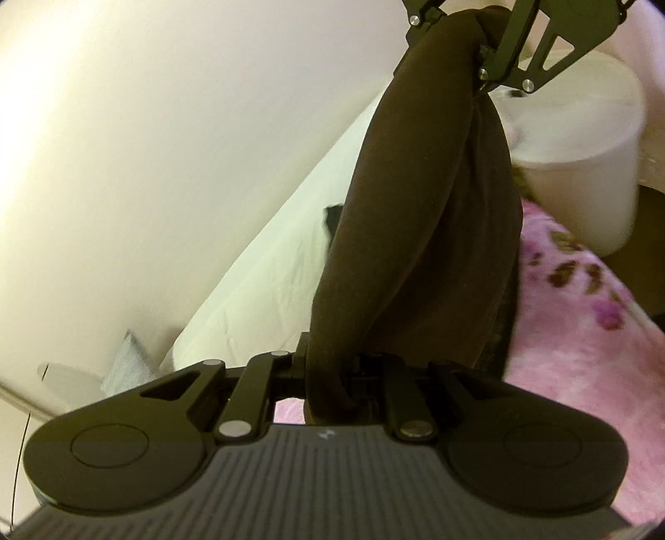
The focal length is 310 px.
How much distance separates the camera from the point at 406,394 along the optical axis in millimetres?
77

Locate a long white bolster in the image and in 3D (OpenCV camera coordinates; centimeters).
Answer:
[266, 266], at (-14.2, -1.0, 70.9)

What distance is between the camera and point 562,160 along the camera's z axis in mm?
458

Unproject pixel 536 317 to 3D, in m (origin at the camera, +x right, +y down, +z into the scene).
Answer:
(0.325, 0.073, 0.404)

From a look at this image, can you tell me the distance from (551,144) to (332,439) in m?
0.667

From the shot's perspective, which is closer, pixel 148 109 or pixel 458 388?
pixel 458 388

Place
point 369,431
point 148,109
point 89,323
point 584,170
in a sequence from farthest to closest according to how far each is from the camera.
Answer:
point 89,323, point 148,109, point 584,170, point 369,431

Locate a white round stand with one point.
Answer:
(582, 166)

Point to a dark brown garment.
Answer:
[416, 233]

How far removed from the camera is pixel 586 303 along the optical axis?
34.3 cm

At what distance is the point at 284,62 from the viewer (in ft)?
2.021

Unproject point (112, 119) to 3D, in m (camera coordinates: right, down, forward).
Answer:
(-0.547, -0.385, 0.580)

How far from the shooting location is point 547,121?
0.495 metres

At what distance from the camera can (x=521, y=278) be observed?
45.0cm

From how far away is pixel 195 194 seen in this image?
75.8 centimetres

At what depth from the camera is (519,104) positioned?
578 mm

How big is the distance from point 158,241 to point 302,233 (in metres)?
0.457

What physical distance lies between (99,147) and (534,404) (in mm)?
921

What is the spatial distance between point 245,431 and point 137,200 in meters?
0.860

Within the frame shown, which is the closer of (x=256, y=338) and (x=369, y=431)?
(x=369, y=431)
